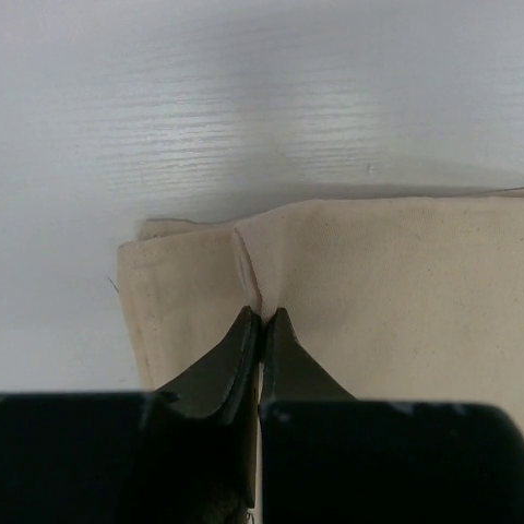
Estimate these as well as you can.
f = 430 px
Q1. Does the cloth wrap seen at (427,306) appear on the right-hand side relative to the gripper?
A. Yes
B. No
A1. A.

Q2. How far is the cloth wrap seen at (427,306) from me, looking through this camera?
A. 0.175 m
B. 0.819 m
C. 1.773 m
D. 0.379 m
A2. A.

